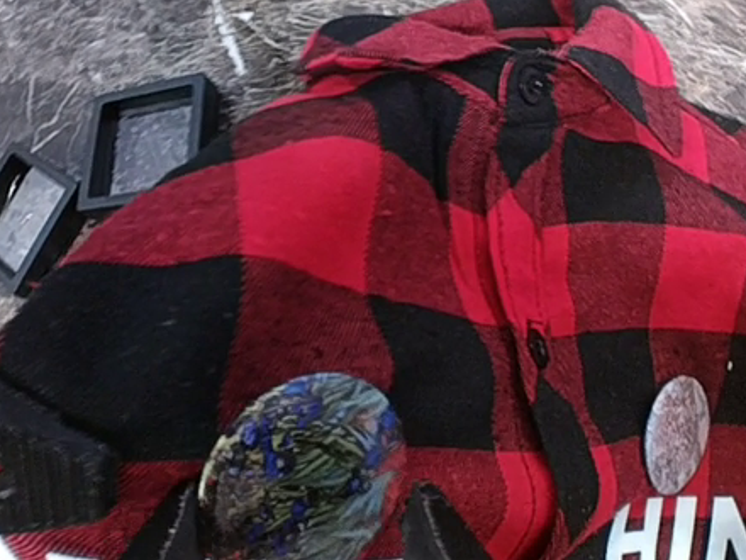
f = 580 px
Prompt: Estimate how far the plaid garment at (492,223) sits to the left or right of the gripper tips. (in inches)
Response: 2.1in right

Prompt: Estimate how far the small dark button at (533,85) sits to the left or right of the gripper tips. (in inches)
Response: 2.9in right

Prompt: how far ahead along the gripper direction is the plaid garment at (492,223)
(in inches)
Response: 3.4in

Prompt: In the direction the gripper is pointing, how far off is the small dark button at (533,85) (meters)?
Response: 0.113m

